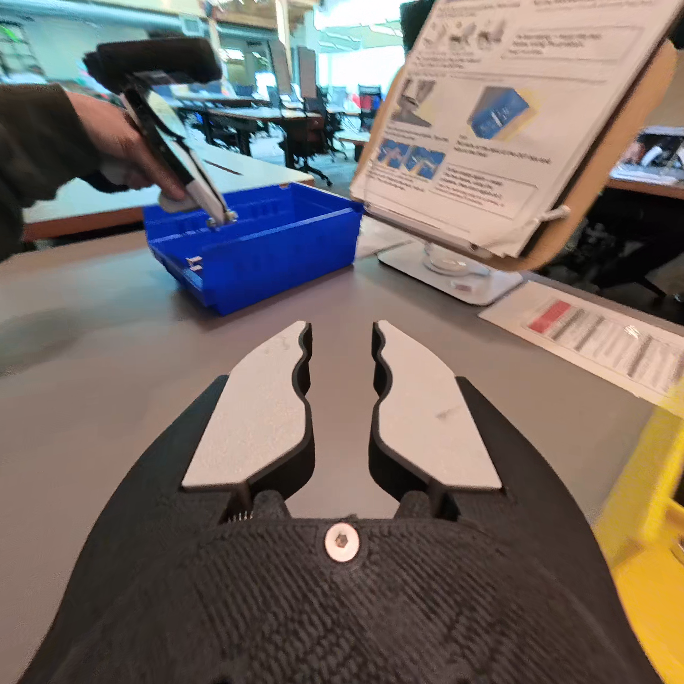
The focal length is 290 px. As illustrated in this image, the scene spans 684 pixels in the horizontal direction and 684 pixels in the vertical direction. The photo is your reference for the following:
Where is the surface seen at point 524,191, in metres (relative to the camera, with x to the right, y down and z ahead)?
(0.208, -0.172, 0.326)

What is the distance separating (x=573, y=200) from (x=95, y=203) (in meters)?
0.857

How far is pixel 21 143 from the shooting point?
26.3cm

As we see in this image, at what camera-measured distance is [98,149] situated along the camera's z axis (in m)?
0.296

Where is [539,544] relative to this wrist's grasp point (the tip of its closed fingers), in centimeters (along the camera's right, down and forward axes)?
(3.7, 4.6, -9.1)

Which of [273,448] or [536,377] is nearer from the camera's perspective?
[273,448]

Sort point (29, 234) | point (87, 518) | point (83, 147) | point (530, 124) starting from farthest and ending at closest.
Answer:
1. point (29, 234)
2. point (530, 124)
3. point (83, 147)
4. point (87, 518)

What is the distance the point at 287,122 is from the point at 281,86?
60.5cm

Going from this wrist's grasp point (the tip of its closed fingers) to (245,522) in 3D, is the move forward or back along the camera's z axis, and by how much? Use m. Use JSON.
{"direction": "back", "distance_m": 0.092}

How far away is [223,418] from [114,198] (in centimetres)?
83.3

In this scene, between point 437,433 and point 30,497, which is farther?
point 30,497

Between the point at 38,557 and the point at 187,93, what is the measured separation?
5847mm

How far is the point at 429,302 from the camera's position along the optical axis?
17.57 inches

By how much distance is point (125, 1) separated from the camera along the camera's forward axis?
437.6 centimetres

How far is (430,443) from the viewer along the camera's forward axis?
0.235 ft

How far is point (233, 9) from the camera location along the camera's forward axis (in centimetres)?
498.6

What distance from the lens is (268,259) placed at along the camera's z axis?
397 mm

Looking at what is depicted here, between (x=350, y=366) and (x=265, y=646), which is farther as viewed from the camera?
(x=350, y=366)

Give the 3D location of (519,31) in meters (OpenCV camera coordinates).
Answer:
(0.206, -0.360, 0.333)

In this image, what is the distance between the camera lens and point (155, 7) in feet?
14.928

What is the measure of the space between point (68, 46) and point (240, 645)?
290.98 inches

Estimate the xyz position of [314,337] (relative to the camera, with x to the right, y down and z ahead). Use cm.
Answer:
(-3.6, -0.5, 37.4)

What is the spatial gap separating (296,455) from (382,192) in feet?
1.520

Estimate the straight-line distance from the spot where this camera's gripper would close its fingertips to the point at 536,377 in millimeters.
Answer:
294

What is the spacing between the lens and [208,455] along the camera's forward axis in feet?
0.225

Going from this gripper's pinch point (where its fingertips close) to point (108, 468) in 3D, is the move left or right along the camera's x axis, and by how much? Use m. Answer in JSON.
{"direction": "left", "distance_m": 0.195}

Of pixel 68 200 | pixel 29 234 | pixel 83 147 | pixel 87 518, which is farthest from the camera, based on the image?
pixel 68 200
